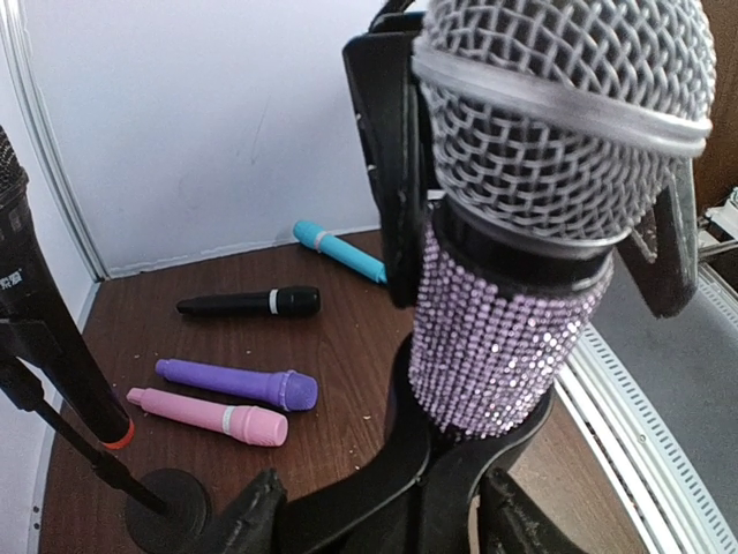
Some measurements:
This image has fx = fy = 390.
The distance separating the pink microphone seen at (255, 426) from the fingertips is 0.350 m.
Along where the gripper points, the separation between its tips and the black stand pole seen at (167, 504) is 0.144 m.
For the jaws to point directly at the black stand pole seen at (167, 504), the camera frame direction is down.
From the fingertips, the nearer of the black microphone seen at (52, 335) and the purple microphone seen at (291, 391) is the black microphone.
Horizontally, the black stand pole seen at (167, 504) is offset from the gripper to the left.
